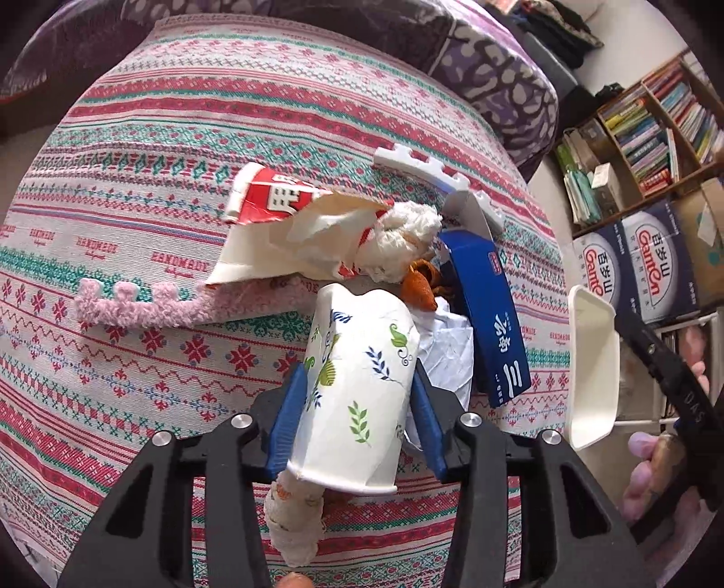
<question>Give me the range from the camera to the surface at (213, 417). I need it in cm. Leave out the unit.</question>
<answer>13.3</answer>
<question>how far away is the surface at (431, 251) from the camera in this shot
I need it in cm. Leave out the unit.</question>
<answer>17.3</answer>
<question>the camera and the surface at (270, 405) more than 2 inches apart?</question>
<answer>yes</answer>
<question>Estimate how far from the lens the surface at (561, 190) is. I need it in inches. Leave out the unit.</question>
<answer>34.7</answer>
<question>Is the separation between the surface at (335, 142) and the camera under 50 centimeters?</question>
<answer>yes</answer>
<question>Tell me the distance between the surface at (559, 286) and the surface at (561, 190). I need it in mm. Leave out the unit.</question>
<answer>989</answer>
